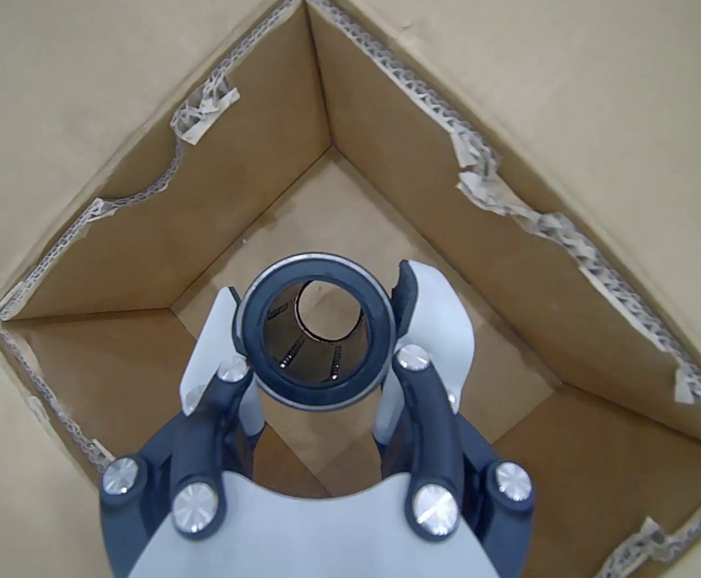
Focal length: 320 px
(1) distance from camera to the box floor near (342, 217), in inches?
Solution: approximately 11.2 inches
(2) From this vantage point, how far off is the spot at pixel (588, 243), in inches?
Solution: approximately 5.0 inches
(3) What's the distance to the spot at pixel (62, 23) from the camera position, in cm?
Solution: approximately 11.2 centimeters
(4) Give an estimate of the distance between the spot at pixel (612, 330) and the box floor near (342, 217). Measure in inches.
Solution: approximately 8.1 inches
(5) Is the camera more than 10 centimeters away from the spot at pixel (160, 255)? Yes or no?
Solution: yes
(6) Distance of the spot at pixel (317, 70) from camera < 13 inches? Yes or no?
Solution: yes
